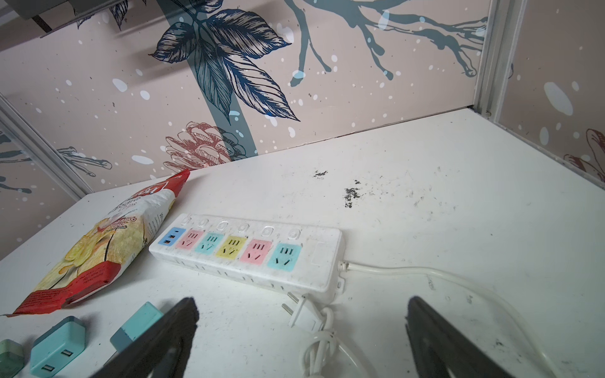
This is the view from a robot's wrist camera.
Input: The white corded plug seen at (304, 314) — how far ahead of the fingertips along the approach axis, in cm? Tell me briefly.
Output: Approximately 6.8 centimetres.
Input: How do I reposition the tool tip sideways and up or down so it's aimed at the white corded plug seen at (304, 314), in cm? Reply in plain English.
Output: Needs 0.5 centimetres right and 10.8 centimetres down to point at the white corded plug seen at (304, 314).
Input: If I wanted my jaws lined up with the power strip seen at (249, 252), how far would I slide sideways, in cm? Tell me briefly.
Output: It's 6.4 centimetres left.
Input: Teleop check — nudging the hand 6.5 centimetres forward, would it still be short of the power strip seen at (249, 252)? Yes or no?
Output: yes
